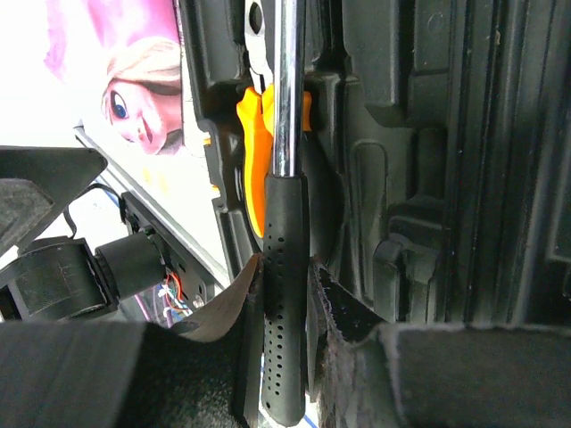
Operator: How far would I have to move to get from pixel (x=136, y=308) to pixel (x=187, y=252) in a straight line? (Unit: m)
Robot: 0.313 metres.
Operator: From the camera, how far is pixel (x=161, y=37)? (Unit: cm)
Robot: 23.4 centimetres.
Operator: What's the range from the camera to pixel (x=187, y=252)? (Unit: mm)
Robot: 346 millimetres.
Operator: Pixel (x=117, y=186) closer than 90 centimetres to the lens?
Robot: Yes.
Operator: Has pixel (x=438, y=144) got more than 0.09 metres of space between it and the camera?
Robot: Yes.
